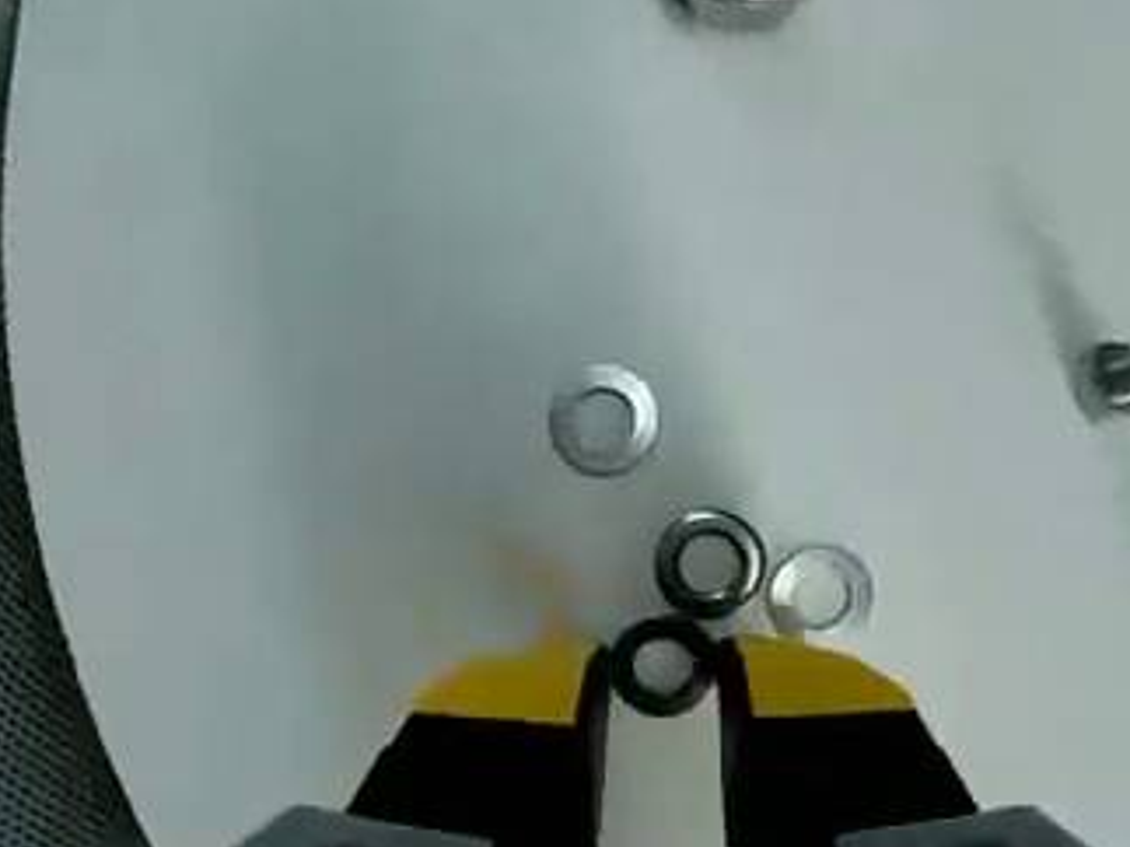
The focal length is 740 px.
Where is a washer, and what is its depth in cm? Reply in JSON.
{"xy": [701, 526], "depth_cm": 12.9}
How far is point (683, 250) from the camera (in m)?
0.141
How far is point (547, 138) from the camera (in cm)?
14.7
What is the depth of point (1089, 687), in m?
0.119
